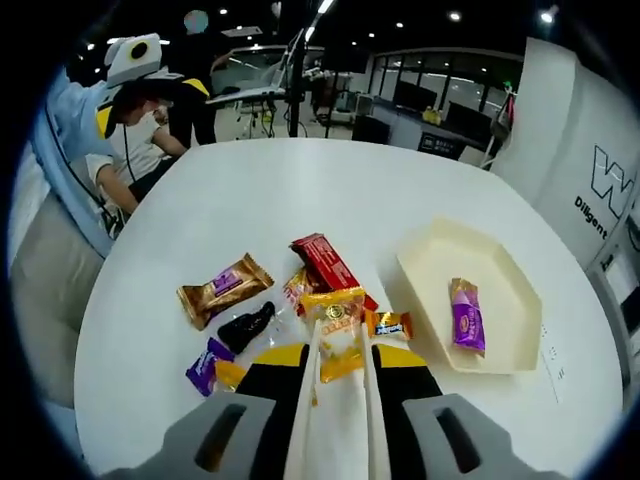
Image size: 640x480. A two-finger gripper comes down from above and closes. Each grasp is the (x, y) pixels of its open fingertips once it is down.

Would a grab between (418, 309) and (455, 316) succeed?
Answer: No

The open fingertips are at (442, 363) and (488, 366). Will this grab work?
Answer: No

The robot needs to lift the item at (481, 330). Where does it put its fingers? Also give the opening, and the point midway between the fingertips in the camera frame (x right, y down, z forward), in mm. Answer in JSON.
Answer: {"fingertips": [[440, 312], [484, 324]], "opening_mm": 61, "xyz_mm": [134, 69, 175]}

